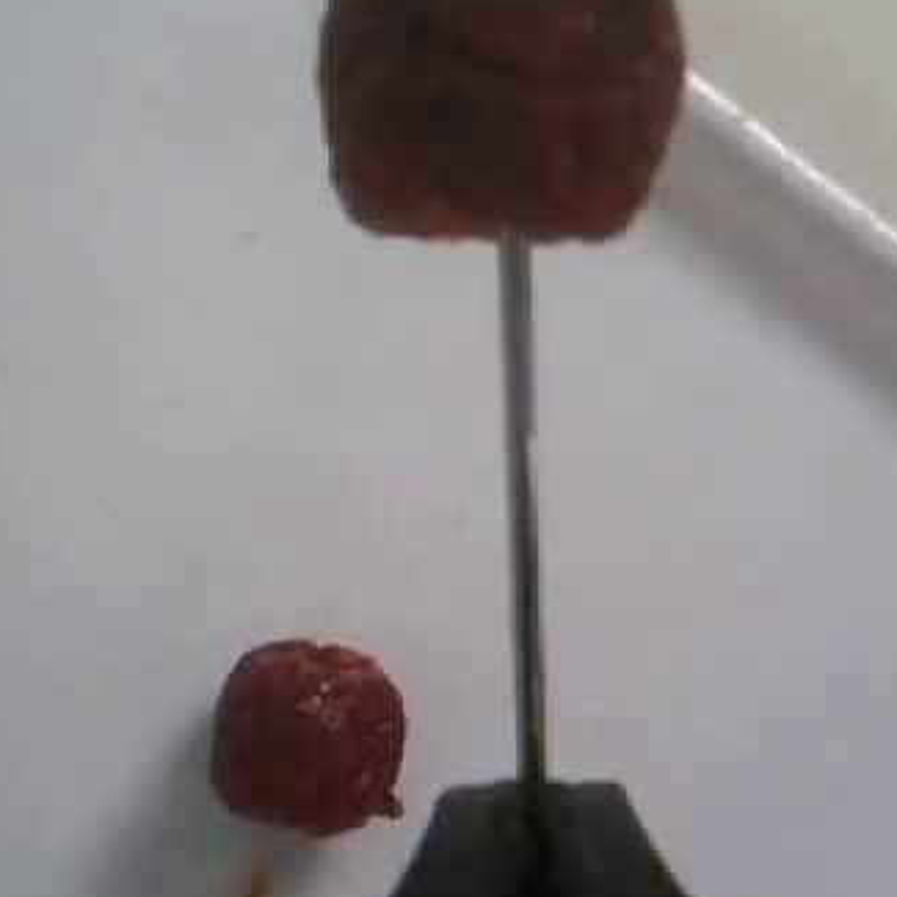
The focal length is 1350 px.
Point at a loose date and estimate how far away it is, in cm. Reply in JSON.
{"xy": [310, 735], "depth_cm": 17.4}
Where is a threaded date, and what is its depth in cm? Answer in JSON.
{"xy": [503, 75], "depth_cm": 9.3}
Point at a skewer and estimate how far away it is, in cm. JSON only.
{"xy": [517, 476], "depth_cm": 20.8}
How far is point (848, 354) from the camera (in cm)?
22.3
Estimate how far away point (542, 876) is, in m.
0.10
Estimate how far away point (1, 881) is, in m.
0.19
